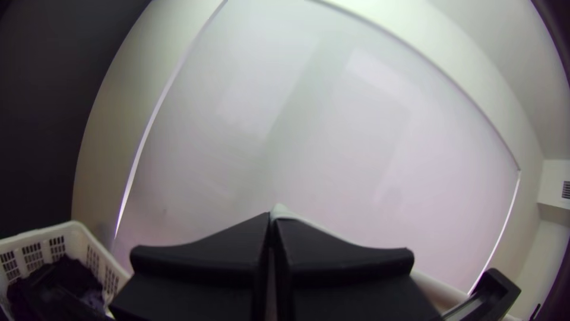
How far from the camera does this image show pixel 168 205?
29.31 inches

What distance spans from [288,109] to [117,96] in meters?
0.90

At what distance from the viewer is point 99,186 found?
2.738ft

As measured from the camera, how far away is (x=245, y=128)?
69.9 centimetres

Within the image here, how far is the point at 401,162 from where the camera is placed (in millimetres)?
618

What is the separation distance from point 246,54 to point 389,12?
27.13 inches

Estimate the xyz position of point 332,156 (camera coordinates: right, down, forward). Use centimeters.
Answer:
(20.3, -2.7, 65.6)

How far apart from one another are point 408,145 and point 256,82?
1.961 ft

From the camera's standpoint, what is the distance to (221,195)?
71.0 cm

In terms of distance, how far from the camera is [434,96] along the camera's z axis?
590mm

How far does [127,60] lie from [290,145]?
3.270ft

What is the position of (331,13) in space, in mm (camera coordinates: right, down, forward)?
(249, -622, 654)

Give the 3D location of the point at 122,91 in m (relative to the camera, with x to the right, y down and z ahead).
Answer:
(-0.771, -0.376, 0.808)

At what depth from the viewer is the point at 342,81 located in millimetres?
650

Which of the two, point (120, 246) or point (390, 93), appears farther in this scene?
point (120, 246)

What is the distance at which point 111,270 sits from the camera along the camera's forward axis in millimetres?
493

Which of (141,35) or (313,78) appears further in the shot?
(141,35)

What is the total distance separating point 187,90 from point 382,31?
0.84 metres

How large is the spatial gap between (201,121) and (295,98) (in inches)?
13.97

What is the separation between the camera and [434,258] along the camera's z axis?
57.9cm
